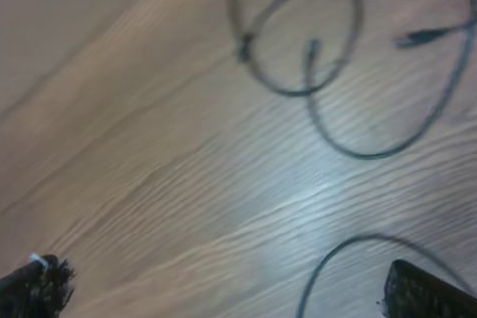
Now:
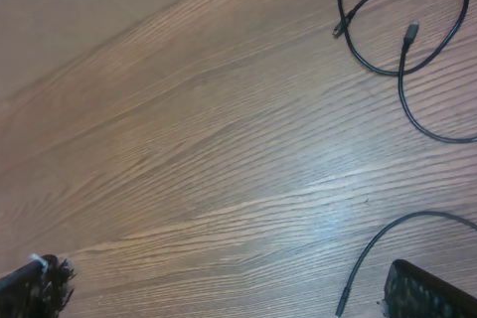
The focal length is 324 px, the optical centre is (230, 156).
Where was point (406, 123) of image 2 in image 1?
[324, 145]
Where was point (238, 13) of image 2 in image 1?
[141, 51]
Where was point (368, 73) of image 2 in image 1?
[278, 96]
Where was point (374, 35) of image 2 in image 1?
[277, 54]
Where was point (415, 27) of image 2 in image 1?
[315, 40]
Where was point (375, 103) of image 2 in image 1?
[290, 128]
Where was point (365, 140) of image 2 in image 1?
[287, 169]
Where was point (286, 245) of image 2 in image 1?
[230, 295]
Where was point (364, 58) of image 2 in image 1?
[272, 81]
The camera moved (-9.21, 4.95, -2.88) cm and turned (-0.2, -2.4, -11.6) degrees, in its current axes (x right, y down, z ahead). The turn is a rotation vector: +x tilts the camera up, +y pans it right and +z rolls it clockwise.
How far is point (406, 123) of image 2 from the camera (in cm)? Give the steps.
In image 1: (324, 145)
Lens distortion: small
With the camera's turn undone = (324, 145) rotated by (0.2, 2.4, 11.6) degrees = (339, 164)
Parallax in x = 339 - 406 = -67 px
Pixels from centre = 339 - 230 = 109 px
Depth = (focal length · move right - pixels from centre · move ahead) / parallax = (324 · (-9.21) - 109 · (-2.88)) / (-67) = (-2984.04 - (-313.92)) / (-67) = -2670.12 / (-67) = 39.9 cm
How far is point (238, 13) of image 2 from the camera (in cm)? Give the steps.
In image 1: (141, 51)
Lens distortion: small
With the camera's turn undone = (141, 51) rotated by (0.2, 2.4, 11.6) degrees = (178, 36)
Parallax in x = 178 - 238 = -60 px
Pixels from centre = 178 - 230 = -52 px
Depth = (focal length · move right - pixels from centre · move ahead) / parallax = (324 · (-9.21) - (-52) · (-2.88)) / (-60) = (-2984.04 - 149.76) / (-60) = -3133.8 / (-60) = 52.2 cm
